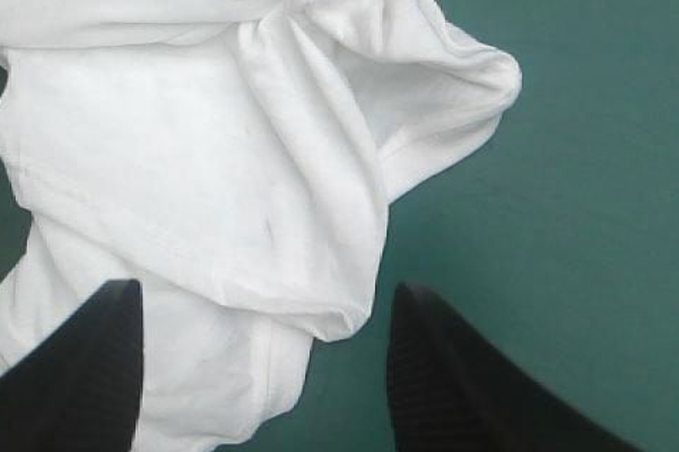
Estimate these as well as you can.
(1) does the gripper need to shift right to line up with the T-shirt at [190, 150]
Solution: nope
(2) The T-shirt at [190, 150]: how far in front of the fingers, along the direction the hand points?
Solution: That'd be 0.196 metres.
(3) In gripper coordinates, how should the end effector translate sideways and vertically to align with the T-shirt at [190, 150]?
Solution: Move 0.033 metres to the left and 0.042 metres down.
